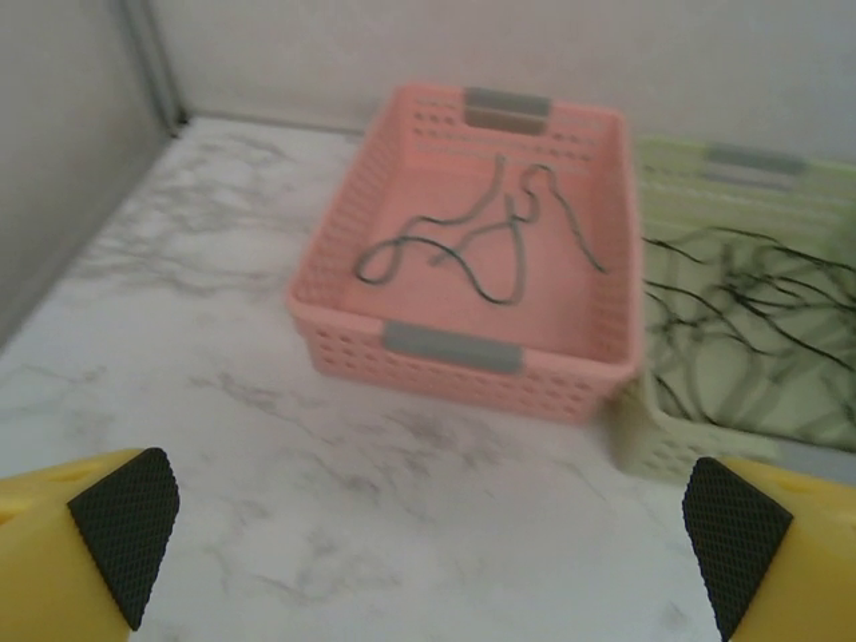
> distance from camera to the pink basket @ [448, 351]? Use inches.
Maybe 11.5 inches.
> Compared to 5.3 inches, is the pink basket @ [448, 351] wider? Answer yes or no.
yes
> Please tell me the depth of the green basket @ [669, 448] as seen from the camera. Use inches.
Roughly 11.4 inches.
